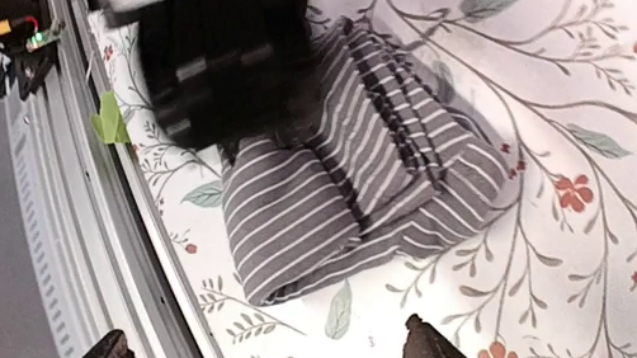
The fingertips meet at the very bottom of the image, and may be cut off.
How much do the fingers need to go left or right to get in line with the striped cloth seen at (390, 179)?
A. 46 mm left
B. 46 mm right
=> B. 46 mm right
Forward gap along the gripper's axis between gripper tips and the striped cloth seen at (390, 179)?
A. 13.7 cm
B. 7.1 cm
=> B. 7.1 cm
